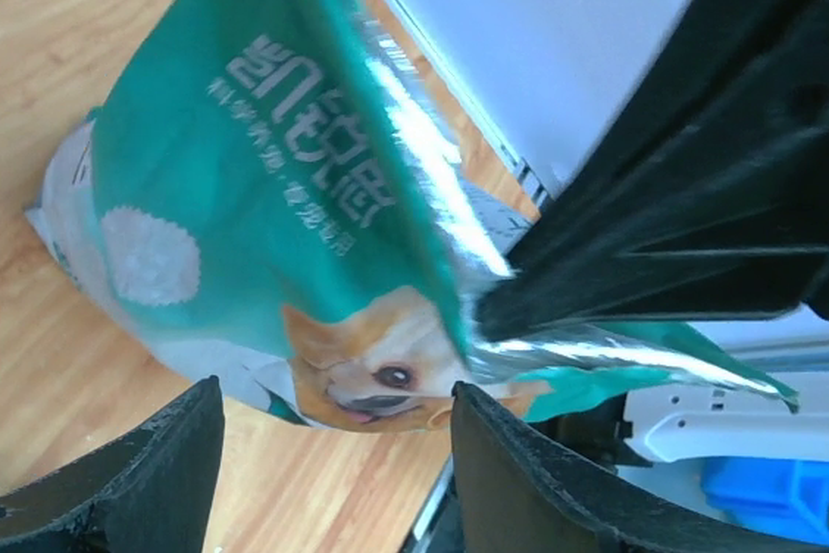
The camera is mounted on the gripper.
How far to go forward till I'm level with the bag at (266, 181) in m? -> Approx. 0.053 m
Should the end effector go left or right so it's aligned with the bag at (266, 181)? -> Left
